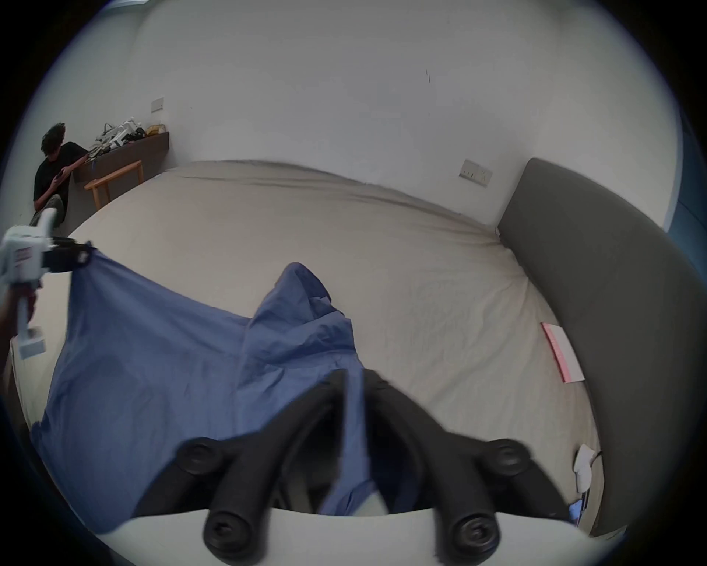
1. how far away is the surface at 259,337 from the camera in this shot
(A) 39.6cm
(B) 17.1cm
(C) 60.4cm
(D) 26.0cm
D
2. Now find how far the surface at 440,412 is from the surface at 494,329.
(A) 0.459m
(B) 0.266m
B
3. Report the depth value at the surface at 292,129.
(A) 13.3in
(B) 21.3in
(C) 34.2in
C
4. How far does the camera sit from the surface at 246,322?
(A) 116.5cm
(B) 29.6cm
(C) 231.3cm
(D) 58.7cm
B
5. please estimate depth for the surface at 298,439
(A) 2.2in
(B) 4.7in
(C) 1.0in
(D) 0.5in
A
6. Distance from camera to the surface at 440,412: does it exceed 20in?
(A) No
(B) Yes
A
